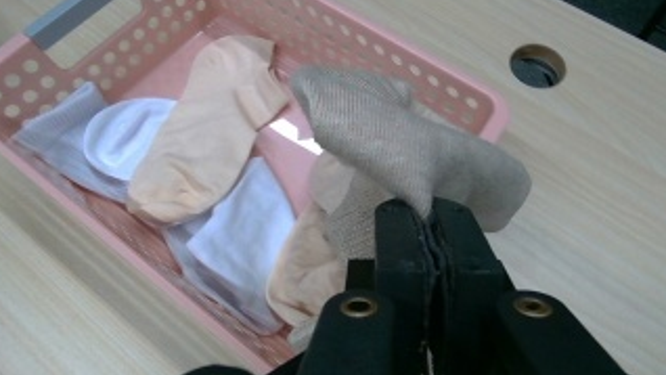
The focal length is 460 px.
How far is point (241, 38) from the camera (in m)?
0.389
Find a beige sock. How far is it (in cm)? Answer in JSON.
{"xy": [189, 170], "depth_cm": 32.0}
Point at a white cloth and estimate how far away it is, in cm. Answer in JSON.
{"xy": [124, 126], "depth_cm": 35.0}
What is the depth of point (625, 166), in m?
0.359
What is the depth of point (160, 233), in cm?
33.2
